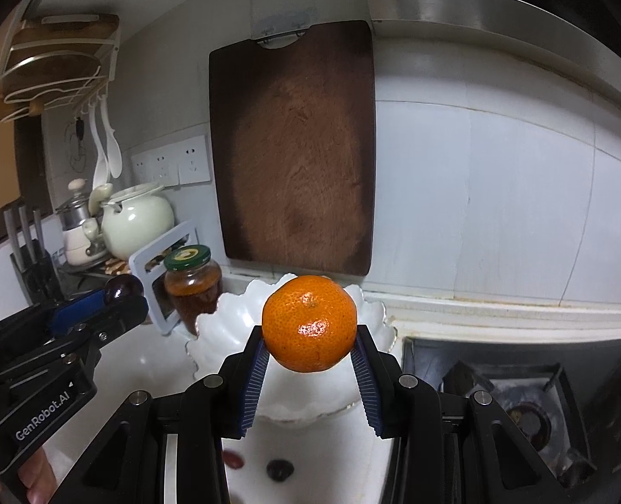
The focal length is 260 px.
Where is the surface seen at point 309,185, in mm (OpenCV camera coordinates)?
(-2, -99, 376)

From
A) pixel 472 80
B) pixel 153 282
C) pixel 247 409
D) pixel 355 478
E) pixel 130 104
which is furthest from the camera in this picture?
pixel 130 104

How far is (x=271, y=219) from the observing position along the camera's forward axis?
0.420m

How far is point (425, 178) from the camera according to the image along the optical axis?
345mm

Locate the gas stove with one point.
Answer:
(517, 406)

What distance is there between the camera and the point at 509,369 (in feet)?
0.793

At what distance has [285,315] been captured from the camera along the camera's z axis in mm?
105

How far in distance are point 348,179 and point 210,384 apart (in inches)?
12.84

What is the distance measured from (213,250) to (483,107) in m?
0.563

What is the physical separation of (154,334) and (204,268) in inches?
7.57

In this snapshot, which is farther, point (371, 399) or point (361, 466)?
point (361, 466)

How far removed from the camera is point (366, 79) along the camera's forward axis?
28.6 centimetres

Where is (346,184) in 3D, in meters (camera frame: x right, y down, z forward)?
(0.051, -0.095, 0.357)

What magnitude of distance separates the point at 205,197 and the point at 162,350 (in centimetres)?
30.2

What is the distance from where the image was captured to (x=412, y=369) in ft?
1.085

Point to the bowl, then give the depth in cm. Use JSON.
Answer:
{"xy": [217, 334], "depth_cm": 37.2}

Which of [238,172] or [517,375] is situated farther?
[238,172]

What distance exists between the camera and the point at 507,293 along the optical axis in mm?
367

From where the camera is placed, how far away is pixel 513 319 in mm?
363
